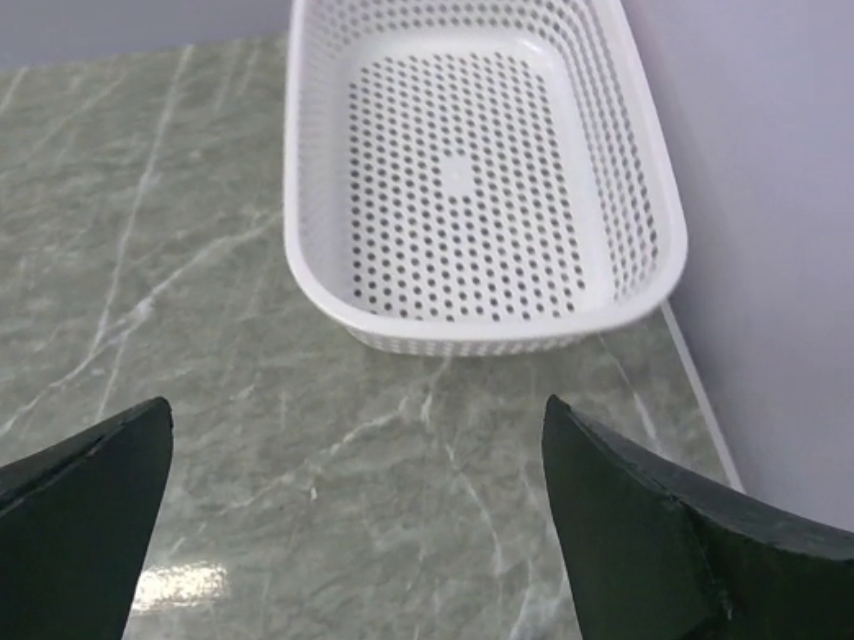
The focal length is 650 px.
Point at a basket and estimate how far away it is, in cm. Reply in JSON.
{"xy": [481, 200], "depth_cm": 49.2}
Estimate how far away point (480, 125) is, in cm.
52.5
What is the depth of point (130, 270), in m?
0.481
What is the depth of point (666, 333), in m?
0.449
